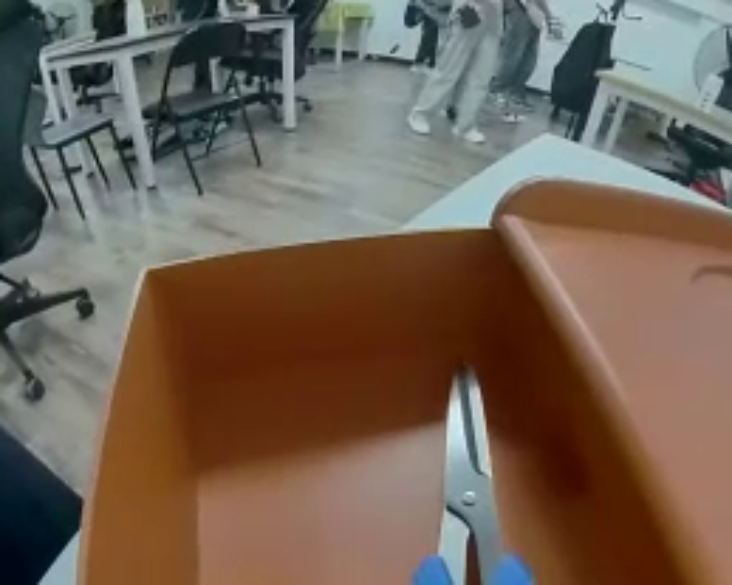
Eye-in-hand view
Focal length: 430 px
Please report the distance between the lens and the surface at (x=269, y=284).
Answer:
15.3 cm
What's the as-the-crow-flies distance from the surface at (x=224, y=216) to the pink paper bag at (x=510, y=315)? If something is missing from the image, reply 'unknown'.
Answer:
unknown
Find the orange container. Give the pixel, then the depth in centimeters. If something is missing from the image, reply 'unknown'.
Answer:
(x=269, y=470), 14.0 cm
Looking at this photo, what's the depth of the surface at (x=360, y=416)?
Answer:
15.4 cm
